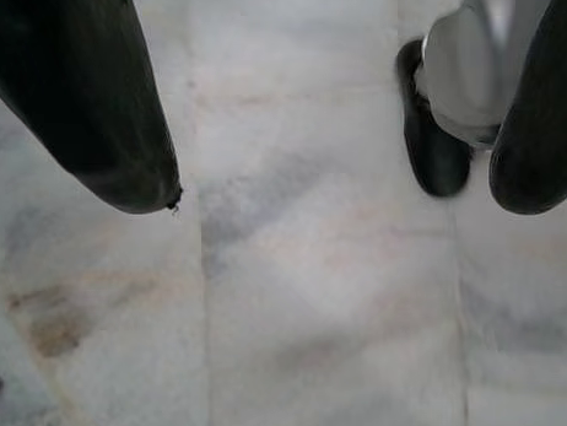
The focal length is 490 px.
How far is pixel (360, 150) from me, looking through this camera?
Around 59.2 cm.
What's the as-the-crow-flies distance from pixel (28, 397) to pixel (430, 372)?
Roughly 51.0 cm.
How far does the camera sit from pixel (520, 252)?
55.5 cm, roughly.
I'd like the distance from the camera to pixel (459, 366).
The camera is 55.9 cm from pixel (459, 366).
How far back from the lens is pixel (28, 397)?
Roughly 63.9 cm.
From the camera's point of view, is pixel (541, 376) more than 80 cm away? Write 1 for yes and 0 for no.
0
